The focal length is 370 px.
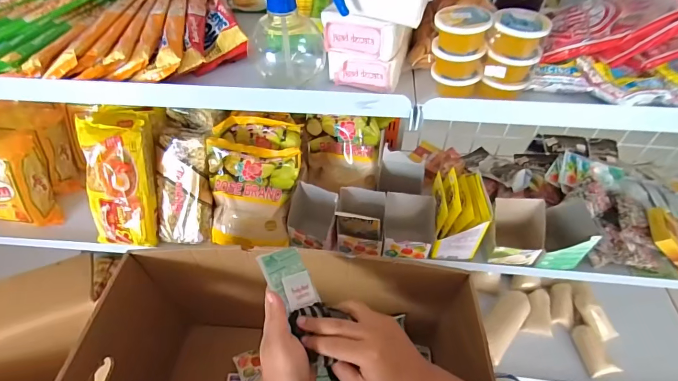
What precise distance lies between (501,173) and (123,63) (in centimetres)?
66.1

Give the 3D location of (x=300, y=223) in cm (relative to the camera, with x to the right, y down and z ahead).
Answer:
(-7.6, 6.5, 72.2)

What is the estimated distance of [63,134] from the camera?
0.765 m

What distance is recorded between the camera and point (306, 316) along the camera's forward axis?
41.3cm

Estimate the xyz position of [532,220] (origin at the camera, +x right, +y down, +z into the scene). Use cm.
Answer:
(34.3, 5.3, 65.2)

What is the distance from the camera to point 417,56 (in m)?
0.463

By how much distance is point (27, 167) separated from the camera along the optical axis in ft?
2.273

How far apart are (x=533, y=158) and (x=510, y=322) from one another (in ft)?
1.597

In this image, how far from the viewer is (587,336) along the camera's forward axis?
3.210ft

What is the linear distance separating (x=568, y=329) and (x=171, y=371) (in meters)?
0.982

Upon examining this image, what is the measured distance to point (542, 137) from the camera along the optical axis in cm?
83.0

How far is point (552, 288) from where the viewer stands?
1.072m

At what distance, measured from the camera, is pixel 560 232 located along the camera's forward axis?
704 millimetres

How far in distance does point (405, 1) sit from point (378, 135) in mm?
350

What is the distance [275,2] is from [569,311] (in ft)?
3.573

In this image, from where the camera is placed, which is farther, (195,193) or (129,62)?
(195,193)

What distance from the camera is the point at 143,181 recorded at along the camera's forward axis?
2.130 feet

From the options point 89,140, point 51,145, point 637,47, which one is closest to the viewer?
point 637,47

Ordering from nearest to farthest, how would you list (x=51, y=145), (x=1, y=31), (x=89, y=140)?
1. (x=1, y=31)
2. (x=89, y=140)
3. (x=51, y=145)

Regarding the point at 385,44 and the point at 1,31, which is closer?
the point at 385,44

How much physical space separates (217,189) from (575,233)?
0.665 metres

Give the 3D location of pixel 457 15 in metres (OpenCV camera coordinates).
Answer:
(0.124, -0.184, 0.384)

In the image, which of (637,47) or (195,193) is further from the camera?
(195,193)
